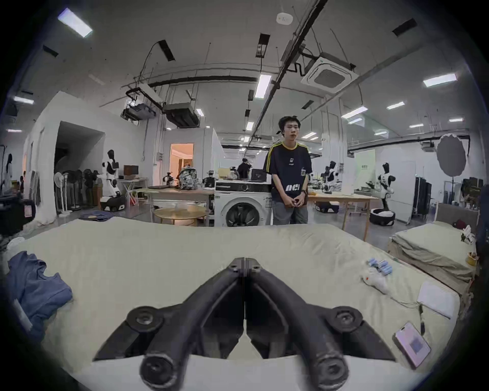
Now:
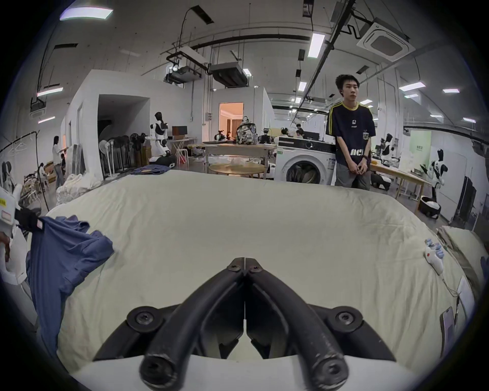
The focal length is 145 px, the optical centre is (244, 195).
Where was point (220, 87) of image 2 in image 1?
[173, 127]
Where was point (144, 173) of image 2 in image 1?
[90, 219]
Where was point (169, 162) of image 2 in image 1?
[119, 204]
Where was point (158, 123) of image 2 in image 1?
[110, 161]
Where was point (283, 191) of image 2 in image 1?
[211, 238]
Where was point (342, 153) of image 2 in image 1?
[277, 191]
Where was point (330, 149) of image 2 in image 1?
[267, 189]
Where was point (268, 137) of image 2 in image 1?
[213, 179]
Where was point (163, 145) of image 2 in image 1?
[114, 185]
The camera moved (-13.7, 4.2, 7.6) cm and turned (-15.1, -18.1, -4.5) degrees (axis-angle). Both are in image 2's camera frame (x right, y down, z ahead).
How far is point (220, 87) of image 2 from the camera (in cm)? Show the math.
In image 1: (173, 127)
Lens distortion: too large to triangulate
Depth by eye ≈ 541.7 cm
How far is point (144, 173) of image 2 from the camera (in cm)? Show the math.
In image 1: (90, 219)
Lens distortion: too large to triangulate
Depth by eye ≈ 86.1 cm
